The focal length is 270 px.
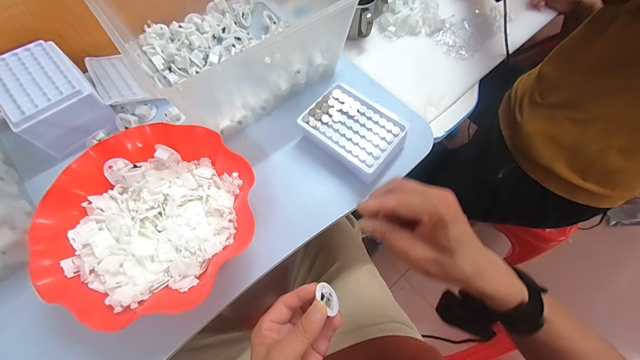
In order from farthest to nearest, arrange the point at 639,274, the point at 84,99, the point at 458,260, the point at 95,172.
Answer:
the point at 639,274
the point at 84,99
the point at 95,172
the point at 458,260

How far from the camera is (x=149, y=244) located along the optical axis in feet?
0.985

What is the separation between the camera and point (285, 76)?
15.98 inches

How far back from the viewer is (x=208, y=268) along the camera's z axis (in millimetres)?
290

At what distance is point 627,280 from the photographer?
121.9 centimetres

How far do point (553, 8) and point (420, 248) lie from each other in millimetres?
732

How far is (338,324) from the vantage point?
279mm

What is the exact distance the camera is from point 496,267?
26.2 centimetres

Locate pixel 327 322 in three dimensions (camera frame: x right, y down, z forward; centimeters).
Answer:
(0.8, 14.8, 28.0)

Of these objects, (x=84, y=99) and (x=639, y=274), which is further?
(x=639, y=274)

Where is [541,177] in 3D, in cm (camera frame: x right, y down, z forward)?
(42.6, -0.4, 51.9)

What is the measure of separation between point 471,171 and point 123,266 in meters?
0.607

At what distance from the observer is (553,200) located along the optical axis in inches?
20.49

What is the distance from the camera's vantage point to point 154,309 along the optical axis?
26.5cm

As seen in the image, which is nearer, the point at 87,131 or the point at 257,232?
the point at 257,232

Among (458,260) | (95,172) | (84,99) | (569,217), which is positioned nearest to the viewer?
(458,260)

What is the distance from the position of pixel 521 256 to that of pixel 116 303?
880 millimetres

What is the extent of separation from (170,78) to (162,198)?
219mm

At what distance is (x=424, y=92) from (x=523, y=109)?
19.6cm

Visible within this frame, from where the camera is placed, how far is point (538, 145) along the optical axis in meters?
0.505

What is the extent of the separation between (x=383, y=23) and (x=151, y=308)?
0.637 meters

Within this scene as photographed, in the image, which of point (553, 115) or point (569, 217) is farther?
point (569, 217)

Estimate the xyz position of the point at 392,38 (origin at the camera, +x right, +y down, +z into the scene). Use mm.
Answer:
(156, -302, 575)
